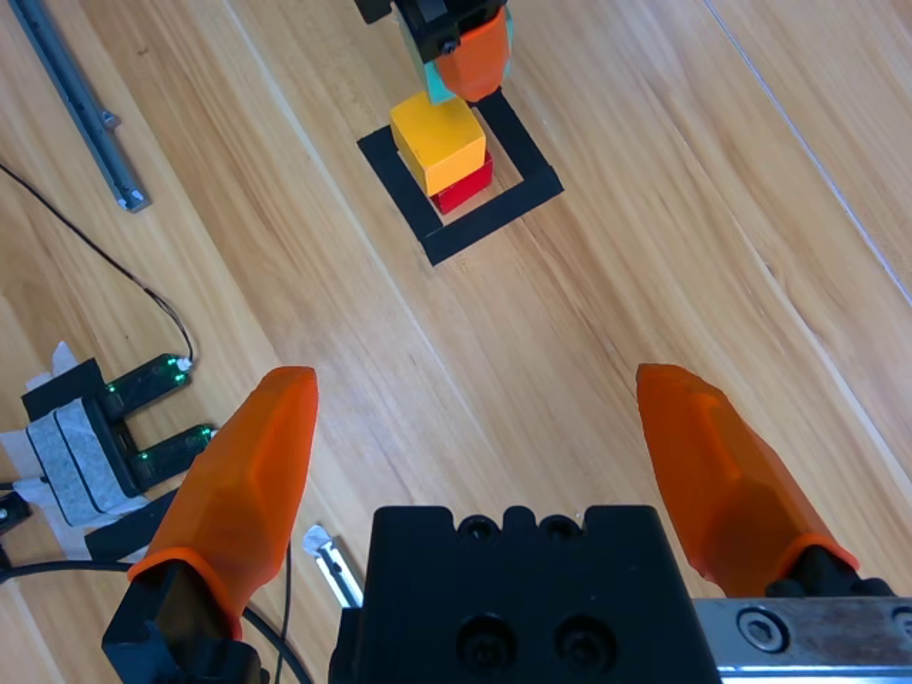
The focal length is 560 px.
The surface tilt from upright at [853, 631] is 38°.
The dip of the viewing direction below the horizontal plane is 84°.
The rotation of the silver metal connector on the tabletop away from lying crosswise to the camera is 55°.
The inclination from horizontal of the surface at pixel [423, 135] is 1°.
